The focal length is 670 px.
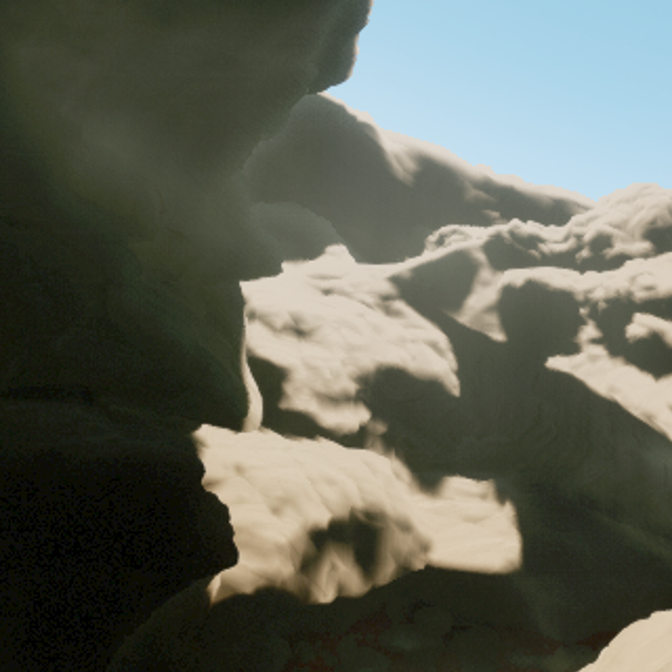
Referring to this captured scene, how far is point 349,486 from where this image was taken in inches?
1174

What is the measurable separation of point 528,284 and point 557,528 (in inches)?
632

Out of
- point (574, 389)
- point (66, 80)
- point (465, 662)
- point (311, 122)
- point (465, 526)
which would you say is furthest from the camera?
point (311, 122)

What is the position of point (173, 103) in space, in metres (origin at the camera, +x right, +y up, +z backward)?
(-5.38, 8.04, -24.33)

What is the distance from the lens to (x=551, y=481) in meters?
36.6

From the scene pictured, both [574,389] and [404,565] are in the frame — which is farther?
[574,389]

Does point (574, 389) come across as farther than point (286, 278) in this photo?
No

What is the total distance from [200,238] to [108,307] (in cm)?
461

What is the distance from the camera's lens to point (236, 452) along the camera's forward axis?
92.7 feet

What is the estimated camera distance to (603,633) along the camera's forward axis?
34227 millimetres

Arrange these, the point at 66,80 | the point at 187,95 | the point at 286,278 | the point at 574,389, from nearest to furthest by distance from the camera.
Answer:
1. the point at 66,80
2. the point at 187,95
3. the point at 574,389
4. the point at 286,278

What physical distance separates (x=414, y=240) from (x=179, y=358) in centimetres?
4807

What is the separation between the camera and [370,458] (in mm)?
32612

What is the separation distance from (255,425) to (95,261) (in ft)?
23.4

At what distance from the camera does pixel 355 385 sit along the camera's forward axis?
36.6 m

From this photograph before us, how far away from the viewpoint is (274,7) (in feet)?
79.8

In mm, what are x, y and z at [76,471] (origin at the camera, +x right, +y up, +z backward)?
(-5100, -2726, -15039)

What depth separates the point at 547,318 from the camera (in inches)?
1679

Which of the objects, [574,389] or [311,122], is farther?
[311,122]

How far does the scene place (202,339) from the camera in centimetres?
2251

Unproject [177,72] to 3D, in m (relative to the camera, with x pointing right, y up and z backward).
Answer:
(-5.16, 8.97, -23.86)

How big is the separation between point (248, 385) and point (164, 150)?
845 cm

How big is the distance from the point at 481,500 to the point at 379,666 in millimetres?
10787
